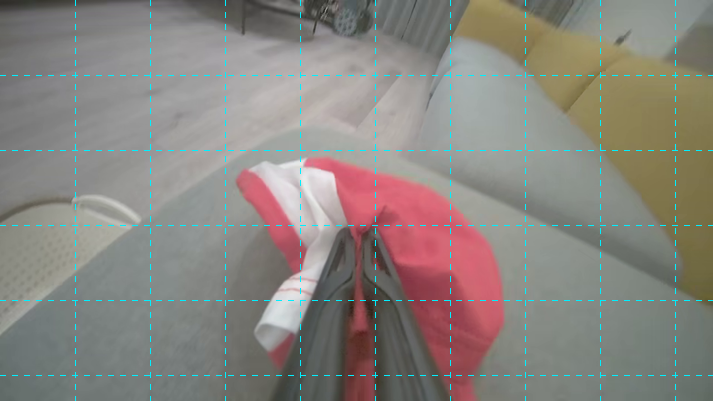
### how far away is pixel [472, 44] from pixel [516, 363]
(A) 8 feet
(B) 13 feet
A

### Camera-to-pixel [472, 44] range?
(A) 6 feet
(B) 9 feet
A

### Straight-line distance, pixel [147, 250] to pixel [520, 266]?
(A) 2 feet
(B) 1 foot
B

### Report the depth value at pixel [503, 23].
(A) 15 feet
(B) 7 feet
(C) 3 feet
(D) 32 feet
B

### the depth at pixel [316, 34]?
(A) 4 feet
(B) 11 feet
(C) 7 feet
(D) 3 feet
C

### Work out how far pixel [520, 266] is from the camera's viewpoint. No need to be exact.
1 foot

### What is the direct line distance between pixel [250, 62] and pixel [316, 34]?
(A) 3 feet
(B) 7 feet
A

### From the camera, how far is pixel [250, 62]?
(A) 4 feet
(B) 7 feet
A

